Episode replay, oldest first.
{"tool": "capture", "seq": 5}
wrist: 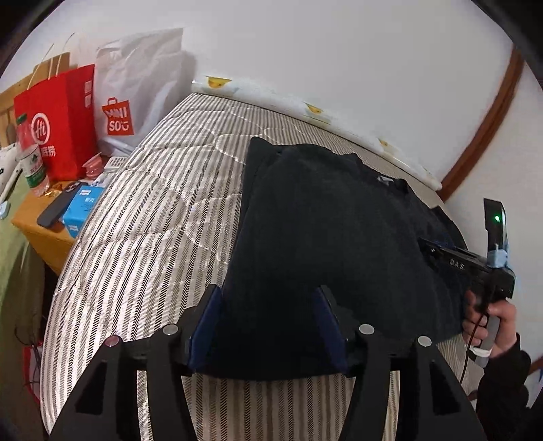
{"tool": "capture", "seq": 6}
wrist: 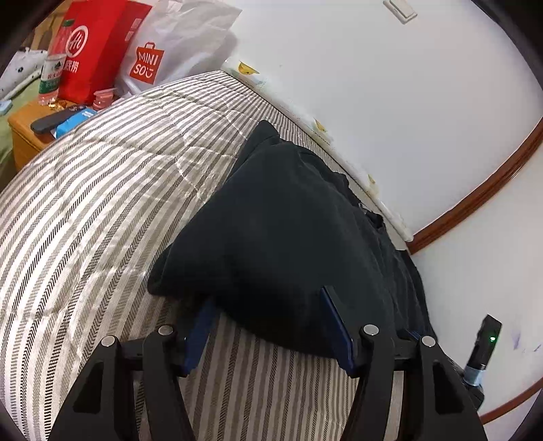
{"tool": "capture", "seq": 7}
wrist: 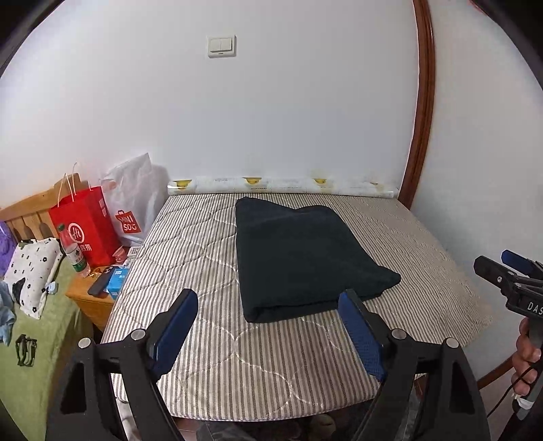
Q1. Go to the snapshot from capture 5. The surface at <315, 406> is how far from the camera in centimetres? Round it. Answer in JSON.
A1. {"result_cm": 11}

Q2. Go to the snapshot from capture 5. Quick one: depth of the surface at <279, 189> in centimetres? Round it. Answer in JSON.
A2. {"result_cm": 21}

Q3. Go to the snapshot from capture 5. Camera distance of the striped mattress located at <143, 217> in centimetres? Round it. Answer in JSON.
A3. {"result_cm": 16}

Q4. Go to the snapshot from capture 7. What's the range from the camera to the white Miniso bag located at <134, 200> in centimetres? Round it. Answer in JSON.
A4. {"result_cm": 59}

